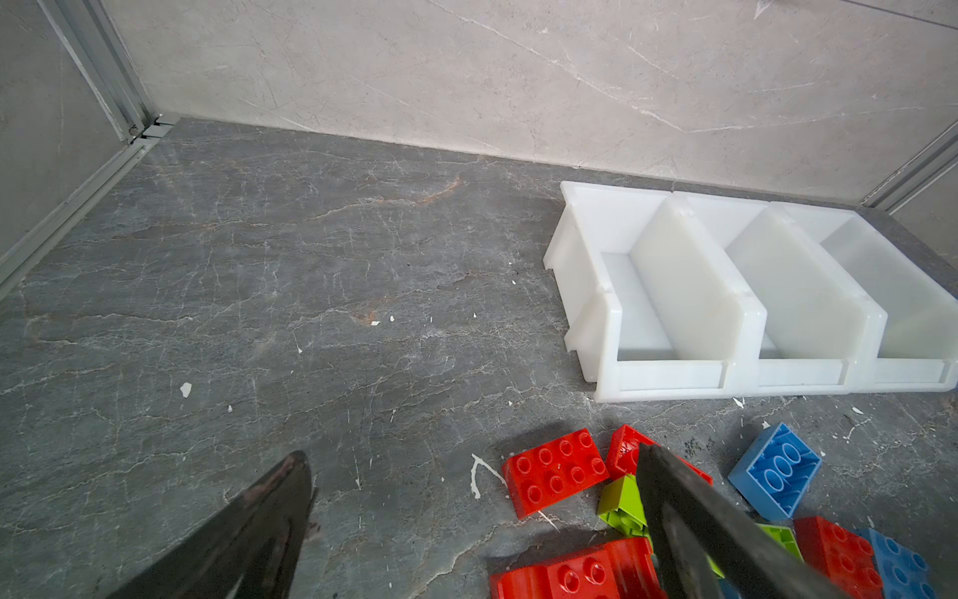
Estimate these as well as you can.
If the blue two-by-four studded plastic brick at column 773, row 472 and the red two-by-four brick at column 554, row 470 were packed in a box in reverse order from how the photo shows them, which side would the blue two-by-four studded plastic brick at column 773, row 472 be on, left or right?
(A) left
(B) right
A
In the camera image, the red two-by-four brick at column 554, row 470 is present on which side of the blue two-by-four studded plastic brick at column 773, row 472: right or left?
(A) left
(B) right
A
